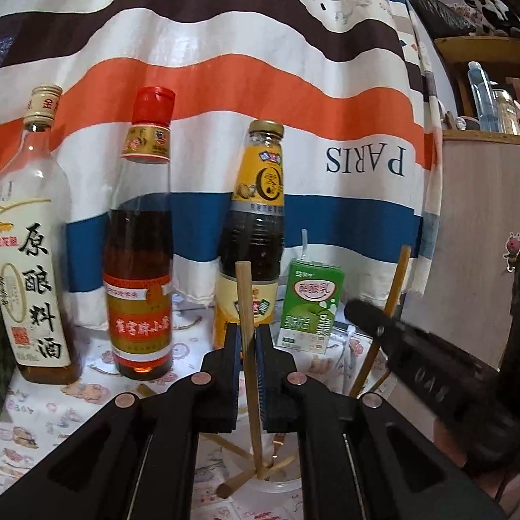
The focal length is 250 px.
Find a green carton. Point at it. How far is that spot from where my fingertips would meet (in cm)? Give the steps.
Where the fingertips would meet: at (243, 331), depth ≈ 13.1 cm
Green carton: at (313, 291), depth ≈ 27.1 cm
Ahead = object depth − fingertip depth = 27.1 − 13.1 = 14.0 cm
Right of the fingertips ≈ 7.9 cm
Down from the fingertips ≈ -0.7 cm
Distance = √(ahead² + right² + down²) = √(14.0² + 7.9² + (-0.7)²) = 16.1 cm
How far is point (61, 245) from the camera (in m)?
0.157
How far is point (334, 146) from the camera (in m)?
0.274
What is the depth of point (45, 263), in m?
0.135
